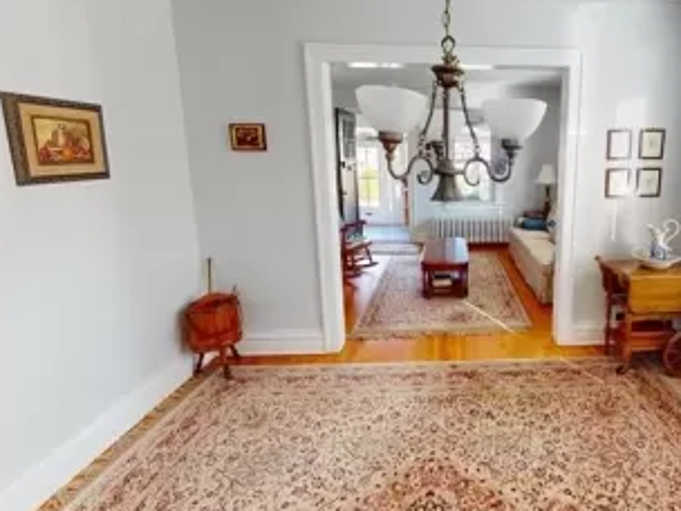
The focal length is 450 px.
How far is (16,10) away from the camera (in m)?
2.16

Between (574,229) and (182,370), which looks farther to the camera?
(182,370)

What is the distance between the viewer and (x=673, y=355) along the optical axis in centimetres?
232

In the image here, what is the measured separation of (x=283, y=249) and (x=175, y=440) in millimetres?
1179

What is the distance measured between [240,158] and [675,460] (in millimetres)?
2884

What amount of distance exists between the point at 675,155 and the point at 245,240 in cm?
287

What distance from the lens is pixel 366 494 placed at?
201 cm

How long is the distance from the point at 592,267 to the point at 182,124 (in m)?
2.77

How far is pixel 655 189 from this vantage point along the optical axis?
2465 millimetres

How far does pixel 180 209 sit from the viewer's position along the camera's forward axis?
123 inches

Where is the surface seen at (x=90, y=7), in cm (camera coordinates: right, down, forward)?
(-102, -118, 245)

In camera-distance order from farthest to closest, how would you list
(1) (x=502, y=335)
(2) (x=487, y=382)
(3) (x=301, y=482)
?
(1) (x=502, y=335) > (2) (x=487, y=382) > (3) (x=301, y=482)

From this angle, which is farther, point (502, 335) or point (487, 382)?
point (502, 335)

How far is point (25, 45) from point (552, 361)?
3.05m

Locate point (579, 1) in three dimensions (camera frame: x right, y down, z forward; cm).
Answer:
(151, -157, 232)

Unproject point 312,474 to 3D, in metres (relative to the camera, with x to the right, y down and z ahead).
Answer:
(-0.01, 0.93, 2.20)

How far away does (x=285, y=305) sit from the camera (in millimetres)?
3334

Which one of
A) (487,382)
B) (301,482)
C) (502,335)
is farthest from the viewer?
(502,335)

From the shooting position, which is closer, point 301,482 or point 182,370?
point 301,482

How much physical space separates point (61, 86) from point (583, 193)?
109 inches

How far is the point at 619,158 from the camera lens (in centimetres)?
247

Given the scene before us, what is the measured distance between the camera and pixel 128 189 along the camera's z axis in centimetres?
275

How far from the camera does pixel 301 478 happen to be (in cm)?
219
